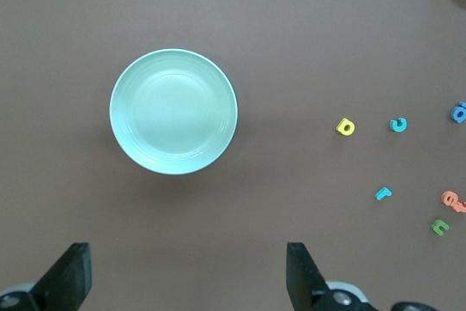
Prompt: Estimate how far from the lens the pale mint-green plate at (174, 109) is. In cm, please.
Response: 53.4

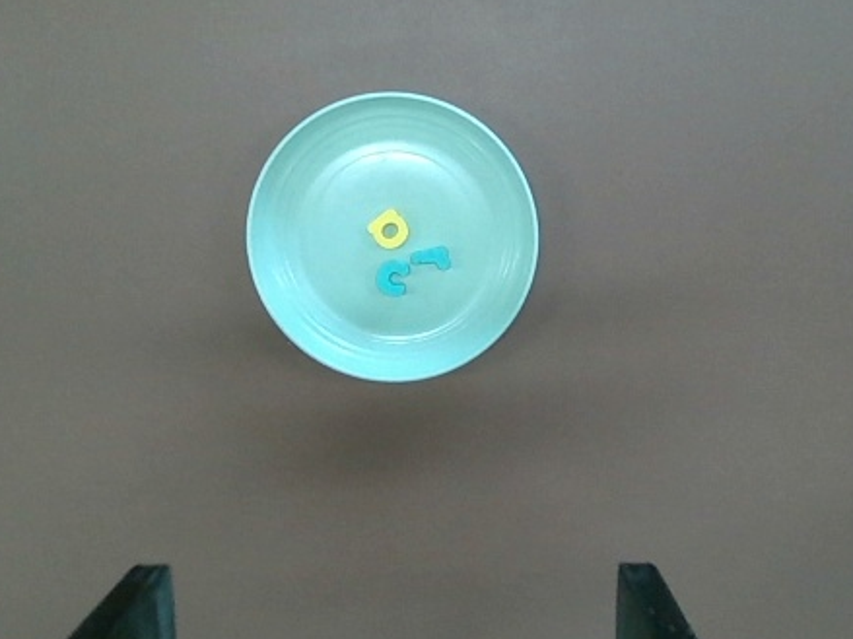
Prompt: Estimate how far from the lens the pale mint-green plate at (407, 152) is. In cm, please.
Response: 51.8

